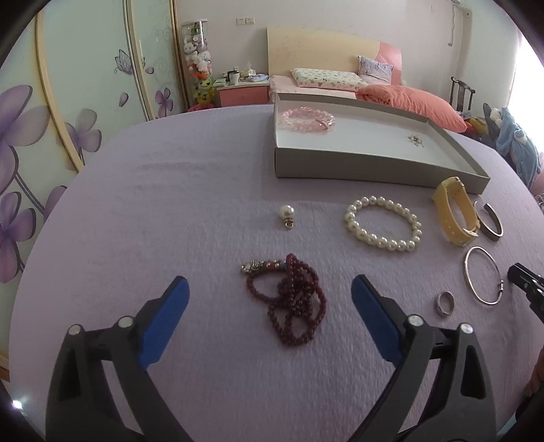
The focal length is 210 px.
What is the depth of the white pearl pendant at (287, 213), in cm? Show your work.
Real size: about 1.8 cm
Endpoints: (287, 205), (287, 227)
Size in the image = 227 - 205 = 22 px
Depth = focal length * real size / size in the image = 210 * 1.8 / 22 = 17.2 cm
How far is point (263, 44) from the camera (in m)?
1.480
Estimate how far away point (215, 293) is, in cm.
13.2
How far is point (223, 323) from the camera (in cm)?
11.9
